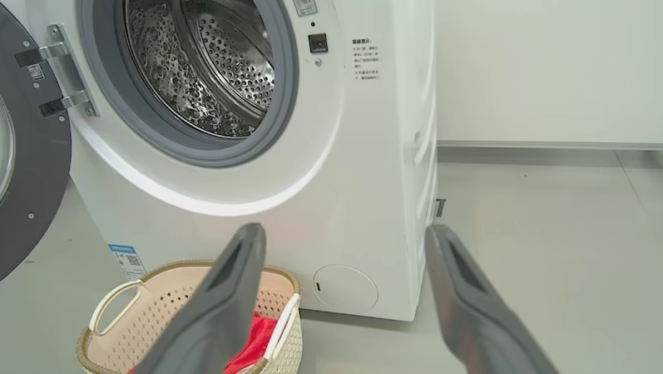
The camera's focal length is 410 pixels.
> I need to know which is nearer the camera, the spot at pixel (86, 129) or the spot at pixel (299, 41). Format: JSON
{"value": "spot at pixel (299, 41)"}
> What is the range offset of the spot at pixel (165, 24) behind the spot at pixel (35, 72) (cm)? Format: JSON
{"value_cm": 9.9}
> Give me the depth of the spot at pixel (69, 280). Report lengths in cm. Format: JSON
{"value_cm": 95.6}
